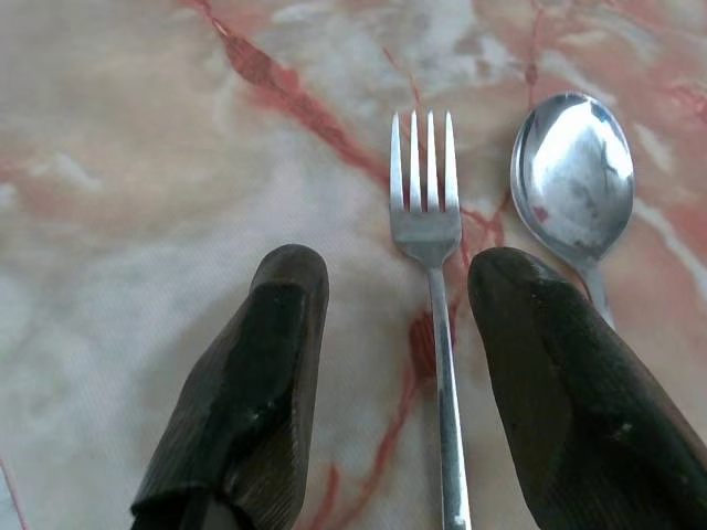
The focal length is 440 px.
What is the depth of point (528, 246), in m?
0.142
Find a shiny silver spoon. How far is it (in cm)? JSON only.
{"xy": [572, 177], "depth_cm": 14.2}
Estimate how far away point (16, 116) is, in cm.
18.3
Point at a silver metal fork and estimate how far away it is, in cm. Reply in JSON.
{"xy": [432, 276], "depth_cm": 13.5}
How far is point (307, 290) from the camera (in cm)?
7.2
